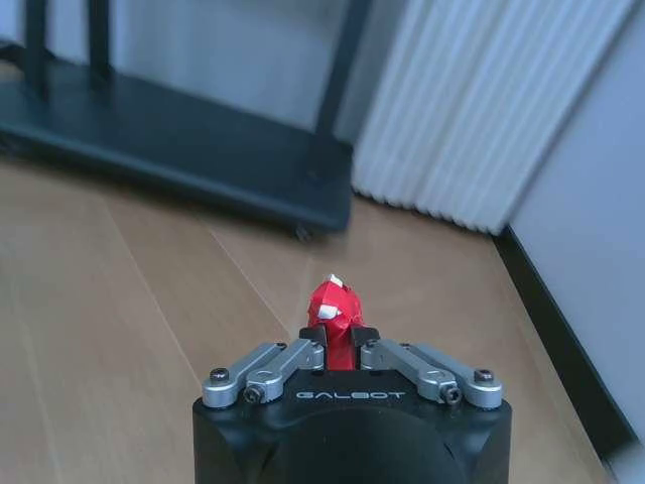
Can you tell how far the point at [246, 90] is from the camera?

87.7 cm

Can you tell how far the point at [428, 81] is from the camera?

73.3 cm

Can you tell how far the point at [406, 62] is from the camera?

72.3 cm

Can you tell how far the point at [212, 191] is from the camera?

59.3 cm

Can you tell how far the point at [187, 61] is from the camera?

85.6 cm

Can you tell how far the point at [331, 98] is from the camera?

67.5 cm

